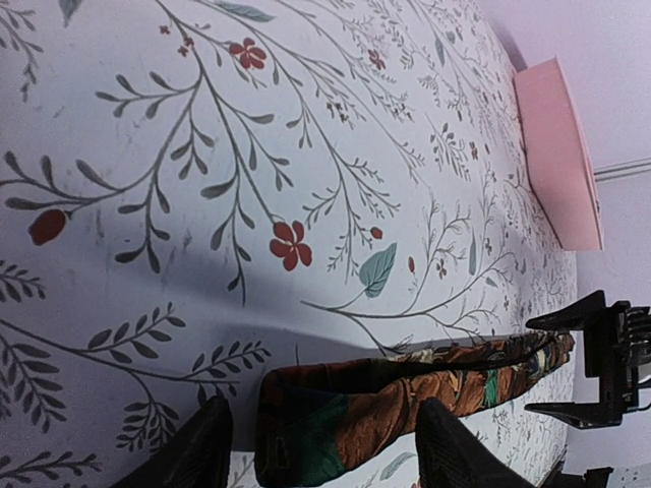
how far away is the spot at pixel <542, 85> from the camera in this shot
404 mm, roughly.
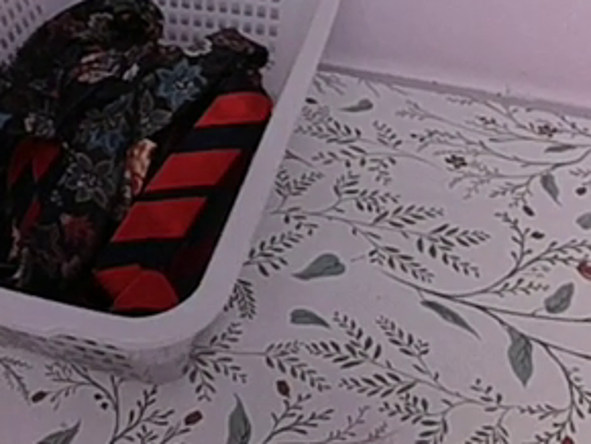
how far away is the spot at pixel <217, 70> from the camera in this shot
449 mm, roughly.
